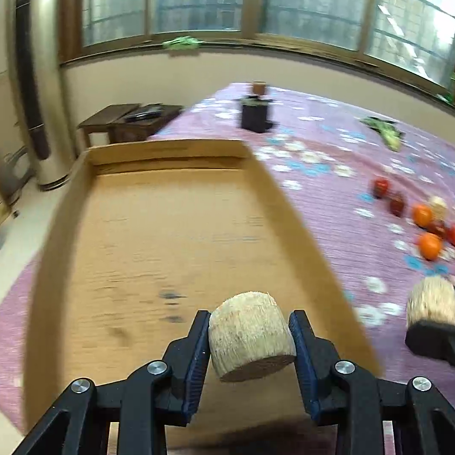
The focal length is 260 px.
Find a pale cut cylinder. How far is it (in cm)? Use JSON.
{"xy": [250, 336], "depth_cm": 9.5}
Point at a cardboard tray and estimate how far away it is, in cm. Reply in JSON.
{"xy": [160, 230], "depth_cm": 22.9}
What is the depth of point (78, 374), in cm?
12.9
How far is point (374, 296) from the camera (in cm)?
21.7
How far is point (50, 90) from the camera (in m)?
1.10
